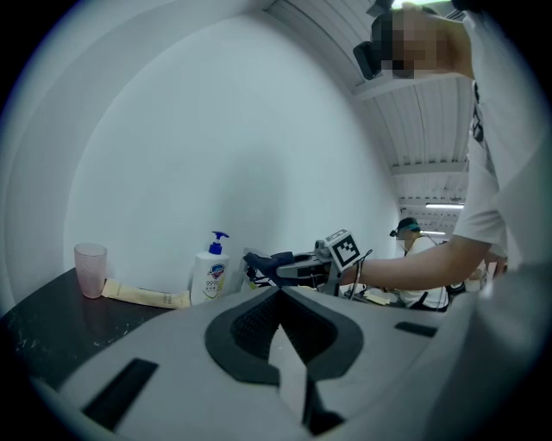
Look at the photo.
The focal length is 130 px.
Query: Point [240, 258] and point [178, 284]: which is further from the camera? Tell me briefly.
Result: point [240, 258]
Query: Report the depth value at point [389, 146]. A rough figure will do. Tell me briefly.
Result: 171cm from the camera.
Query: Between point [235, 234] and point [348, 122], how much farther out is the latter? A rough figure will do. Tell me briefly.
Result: Point [348, 122] is farther by 49cm.
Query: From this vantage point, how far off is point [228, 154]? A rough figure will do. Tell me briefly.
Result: Point [228, 154] sits about 37cm away.
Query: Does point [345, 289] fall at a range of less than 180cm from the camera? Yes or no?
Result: Yes
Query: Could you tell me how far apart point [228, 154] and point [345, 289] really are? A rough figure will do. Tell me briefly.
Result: Somewhere around 121cm.
